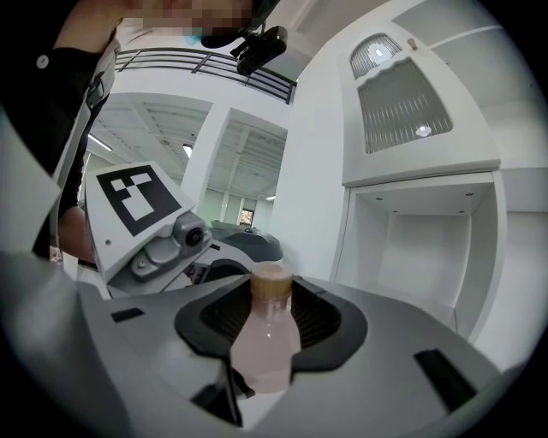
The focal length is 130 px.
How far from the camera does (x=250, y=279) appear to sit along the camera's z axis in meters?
0.10

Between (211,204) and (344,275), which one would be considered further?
(211,204)

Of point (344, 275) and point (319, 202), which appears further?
point (319, 202)

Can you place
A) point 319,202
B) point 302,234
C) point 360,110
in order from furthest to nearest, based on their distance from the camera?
point 302,234 → point 319,202 → point 360,110

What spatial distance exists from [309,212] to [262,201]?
393.9cm

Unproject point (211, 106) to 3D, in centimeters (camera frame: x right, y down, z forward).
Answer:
(-69.4, -123.9, 112.7)

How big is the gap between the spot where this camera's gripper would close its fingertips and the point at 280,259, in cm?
60.2

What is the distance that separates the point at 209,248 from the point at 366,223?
0.33m

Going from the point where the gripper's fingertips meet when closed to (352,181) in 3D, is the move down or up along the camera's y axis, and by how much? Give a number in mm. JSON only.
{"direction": "up", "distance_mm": 127}

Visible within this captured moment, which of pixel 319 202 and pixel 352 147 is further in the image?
pixel 319 202

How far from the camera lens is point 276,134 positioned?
1.63m

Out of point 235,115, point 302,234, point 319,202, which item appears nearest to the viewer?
point 319,202

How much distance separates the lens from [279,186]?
1402mm

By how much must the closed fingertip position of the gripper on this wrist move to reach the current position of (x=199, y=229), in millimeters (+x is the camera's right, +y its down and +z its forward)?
(-55, -41, -6)

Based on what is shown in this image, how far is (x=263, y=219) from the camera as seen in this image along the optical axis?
467.4 centimetres

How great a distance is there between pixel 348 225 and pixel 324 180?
55.7cm

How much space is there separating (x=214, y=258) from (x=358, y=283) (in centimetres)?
35.3

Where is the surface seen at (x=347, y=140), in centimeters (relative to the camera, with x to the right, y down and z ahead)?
(18.9, -19.0, 27.6)

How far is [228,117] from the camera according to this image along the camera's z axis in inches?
50.57

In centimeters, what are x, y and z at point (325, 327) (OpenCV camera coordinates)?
(3.2, 6.9, 6.1)

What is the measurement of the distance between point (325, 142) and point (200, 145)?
1172mm

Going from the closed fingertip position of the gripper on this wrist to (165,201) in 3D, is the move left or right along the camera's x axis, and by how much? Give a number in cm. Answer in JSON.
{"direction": "left", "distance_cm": 8.2}

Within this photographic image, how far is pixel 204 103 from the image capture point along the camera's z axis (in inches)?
44.29

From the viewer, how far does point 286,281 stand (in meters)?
0.09

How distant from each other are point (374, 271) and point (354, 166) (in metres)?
0.32

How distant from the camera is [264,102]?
135.9cm

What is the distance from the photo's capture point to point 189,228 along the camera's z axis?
0.300ft
